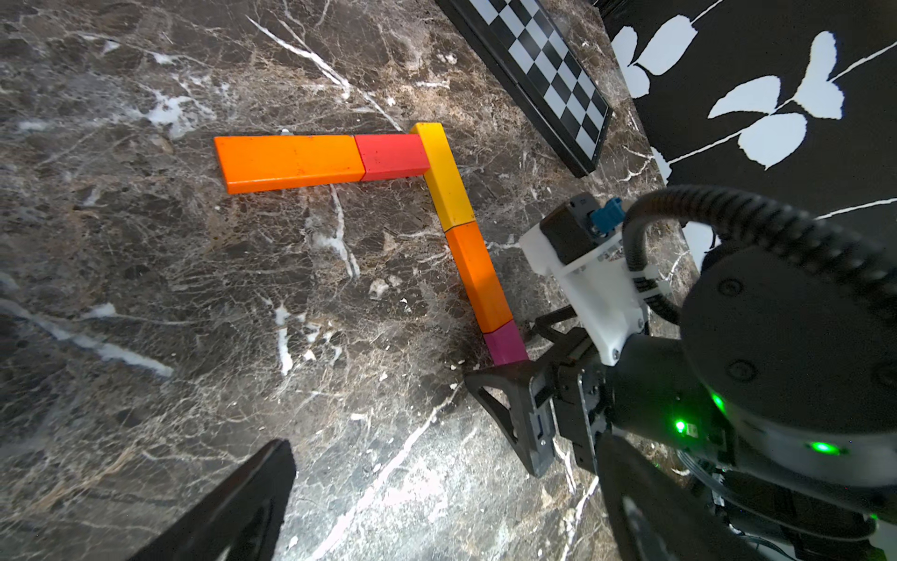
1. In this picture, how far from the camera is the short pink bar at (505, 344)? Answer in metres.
0.271
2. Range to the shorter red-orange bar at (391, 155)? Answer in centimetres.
25.1
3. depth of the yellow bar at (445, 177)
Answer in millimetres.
277
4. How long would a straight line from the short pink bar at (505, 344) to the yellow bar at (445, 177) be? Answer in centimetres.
14.6
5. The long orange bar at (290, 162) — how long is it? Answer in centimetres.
8.8
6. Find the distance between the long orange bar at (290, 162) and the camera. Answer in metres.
0.207
